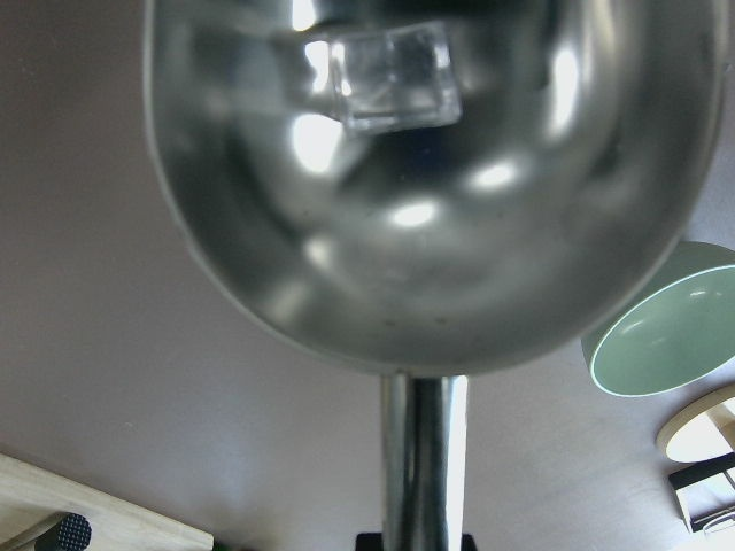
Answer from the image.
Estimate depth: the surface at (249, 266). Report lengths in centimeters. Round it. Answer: 11 centimeters.
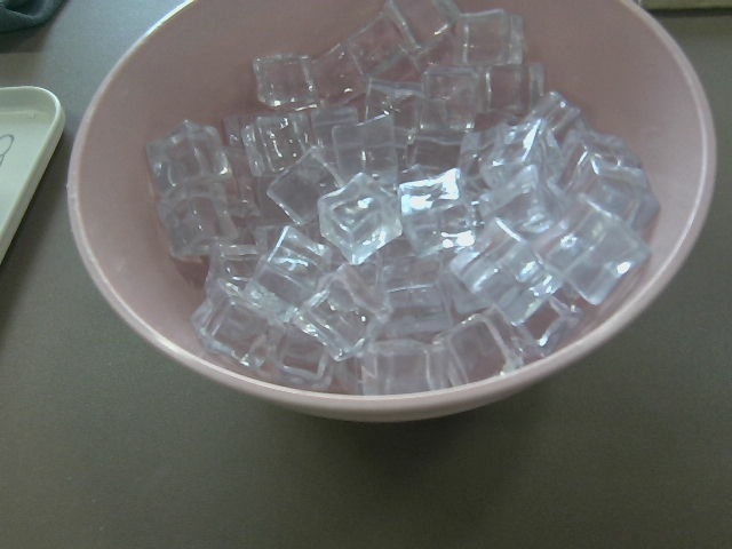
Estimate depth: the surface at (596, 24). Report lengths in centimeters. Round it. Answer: 20 centimeters.
